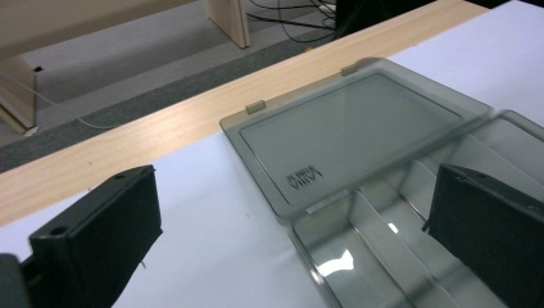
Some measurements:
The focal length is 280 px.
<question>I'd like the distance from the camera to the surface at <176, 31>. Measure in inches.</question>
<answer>75.5 in</answer>
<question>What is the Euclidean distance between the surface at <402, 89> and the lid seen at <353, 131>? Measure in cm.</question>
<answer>8.7 cm</answer>
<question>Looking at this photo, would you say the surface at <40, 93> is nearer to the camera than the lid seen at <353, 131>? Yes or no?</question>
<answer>no</answer>
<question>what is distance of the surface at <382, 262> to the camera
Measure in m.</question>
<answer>0.184 m</answer>
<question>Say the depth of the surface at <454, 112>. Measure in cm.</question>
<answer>27.3 cm</answer>
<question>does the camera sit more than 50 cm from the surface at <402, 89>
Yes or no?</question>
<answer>no</answer>
